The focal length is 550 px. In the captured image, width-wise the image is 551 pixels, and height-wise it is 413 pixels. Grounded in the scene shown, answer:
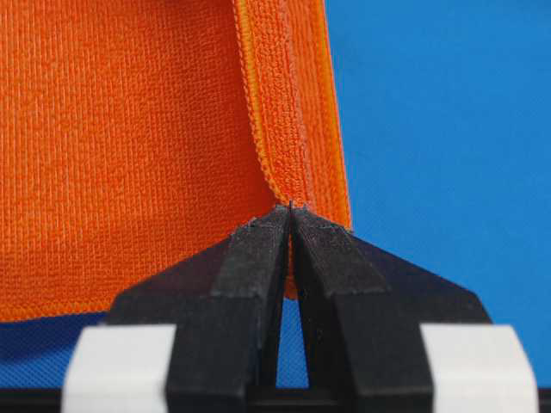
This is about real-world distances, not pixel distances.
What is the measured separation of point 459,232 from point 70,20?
17.0 cm

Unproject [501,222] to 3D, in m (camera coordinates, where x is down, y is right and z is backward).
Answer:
(0.008, 0.094, -0.217)

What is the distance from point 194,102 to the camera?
199 millimetres

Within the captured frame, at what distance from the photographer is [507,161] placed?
0.22 metres

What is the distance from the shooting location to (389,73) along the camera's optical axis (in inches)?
8.82

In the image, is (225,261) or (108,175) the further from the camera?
(108,175)

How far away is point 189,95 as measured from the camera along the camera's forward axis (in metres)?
0.20

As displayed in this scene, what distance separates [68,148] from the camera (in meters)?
0.20

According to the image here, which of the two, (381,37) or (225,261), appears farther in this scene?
(381,37)

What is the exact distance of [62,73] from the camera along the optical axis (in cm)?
20.2

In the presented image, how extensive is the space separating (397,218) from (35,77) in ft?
0.48

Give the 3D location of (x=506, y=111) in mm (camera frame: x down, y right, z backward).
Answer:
(-38, 100, -226)

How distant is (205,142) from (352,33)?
81 millimetres

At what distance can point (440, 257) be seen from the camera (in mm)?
212

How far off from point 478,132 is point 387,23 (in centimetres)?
5.9

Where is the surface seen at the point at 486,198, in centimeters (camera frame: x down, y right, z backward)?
(-0.2, 8.8, -21.9)

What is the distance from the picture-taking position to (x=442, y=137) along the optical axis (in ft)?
0.73

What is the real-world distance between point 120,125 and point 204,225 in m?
0.05

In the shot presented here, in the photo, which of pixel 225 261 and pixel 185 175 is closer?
pixel 225 261

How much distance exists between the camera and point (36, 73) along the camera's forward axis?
20.1cm

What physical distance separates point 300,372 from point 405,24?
14.7 cm
